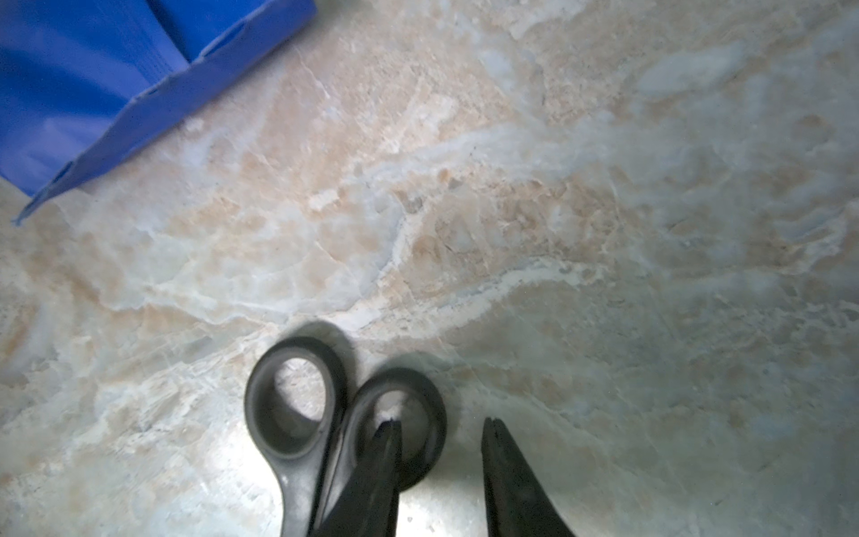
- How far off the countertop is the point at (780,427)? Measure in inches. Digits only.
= 0.0
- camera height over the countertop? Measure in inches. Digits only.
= 3.9
